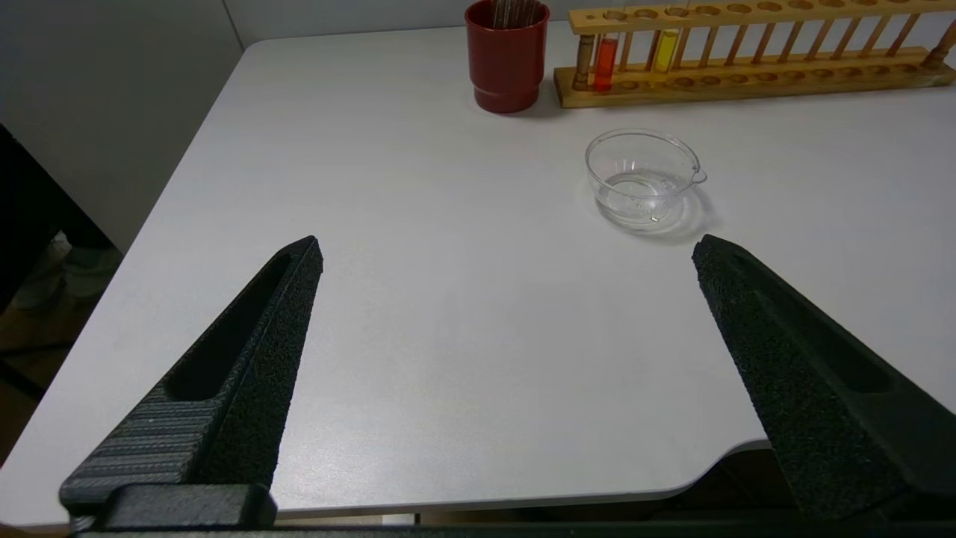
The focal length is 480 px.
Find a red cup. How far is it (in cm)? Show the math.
Location: (506, 51)
Edge pixels: (468, 55), (544, 58)
Size in the image = √((544 - 468)² + (58 - 55)²) = 76 px
Actual size ≈ 7.5 cm
Depth = focal length · actual size / size in the image = 480 · 7.5 / 76 = 47.4 cm
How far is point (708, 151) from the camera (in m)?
0.438
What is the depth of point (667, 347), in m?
0.311
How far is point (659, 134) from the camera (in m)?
0.449
